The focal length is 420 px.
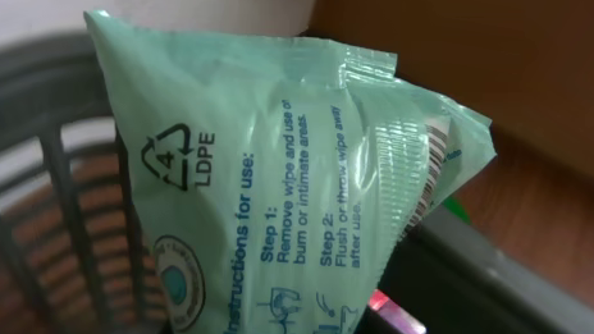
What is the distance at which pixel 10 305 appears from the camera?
0.23 metres

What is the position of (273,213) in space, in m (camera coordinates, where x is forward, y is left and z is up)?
(0.061, 0.004, -0.007)

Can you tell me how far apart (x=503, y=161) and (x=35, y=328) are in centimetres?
61.2

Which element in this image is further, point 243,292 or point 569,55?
point 569,55

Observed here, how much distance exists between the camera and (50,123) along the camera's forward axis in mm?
189

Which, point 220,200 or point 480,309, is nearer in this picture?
point 220,200

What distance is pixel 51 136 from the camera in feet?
0.63

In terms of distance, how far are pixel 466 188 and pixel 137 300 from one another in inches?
17.50

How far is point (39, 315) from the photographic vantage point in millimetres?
256

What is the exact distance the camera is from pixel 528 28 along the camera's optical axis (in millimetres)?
594

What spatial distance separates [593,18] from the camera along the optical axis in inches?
21.48

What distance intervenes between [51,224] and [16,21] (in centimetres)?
20.6

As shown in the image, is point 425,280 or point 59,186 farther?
point 59,186

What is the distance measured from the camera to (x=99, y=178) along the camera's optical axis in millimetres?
228

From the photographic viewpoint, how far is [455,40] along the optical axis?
0.66m

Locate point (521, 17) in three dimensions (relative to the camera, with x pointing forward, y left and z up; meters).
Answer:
(0.590, -0.318, 0.213)
